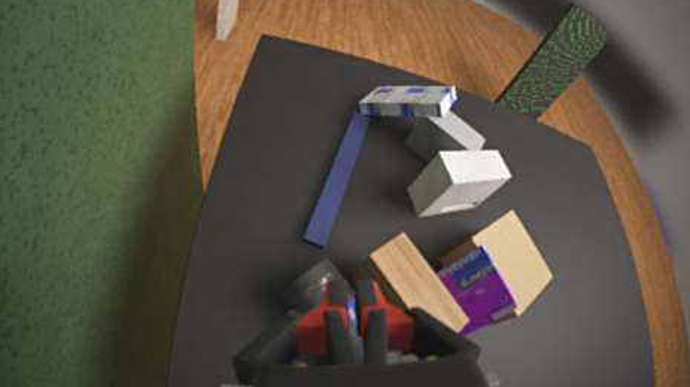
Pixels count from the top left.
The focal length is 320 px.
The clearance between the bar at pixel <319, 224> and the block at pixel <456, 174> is 3.7 in.
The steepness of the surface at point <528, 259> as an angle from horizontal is 0 degrees.
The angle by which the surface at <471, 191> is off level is 90 degrees.
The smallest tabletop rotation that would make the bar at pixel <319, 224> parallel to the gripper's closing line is 71 degrees.
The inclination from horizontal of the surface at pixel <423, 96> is 40 degrees.
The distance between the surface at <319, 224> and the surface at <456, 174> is 7.4 in.
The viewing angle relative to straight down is 35 degrees.
